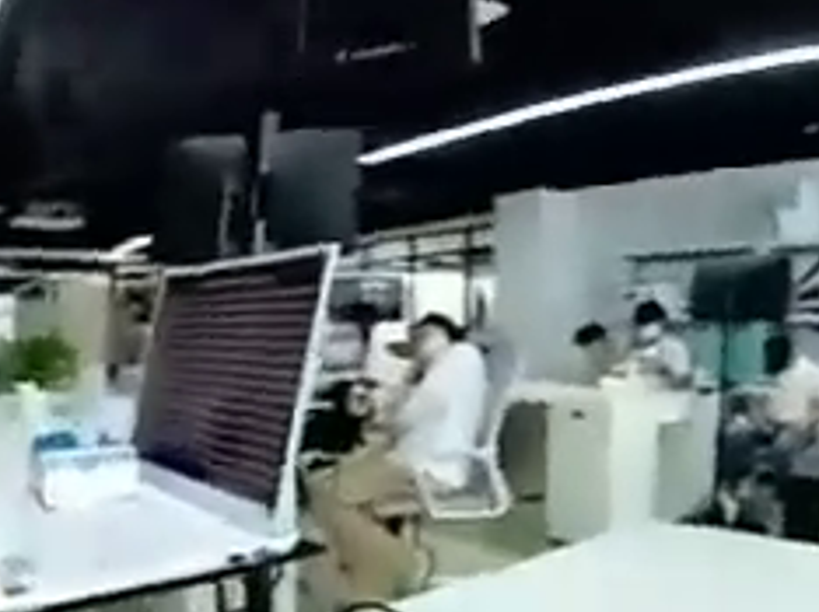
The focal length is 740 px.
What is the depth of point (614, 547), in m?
1.015
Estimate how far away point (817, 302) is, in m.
4.891
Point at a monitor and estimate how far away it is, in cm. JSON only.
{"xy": [236, 323], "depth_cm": 68.8}
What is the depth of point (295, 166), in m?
1.931
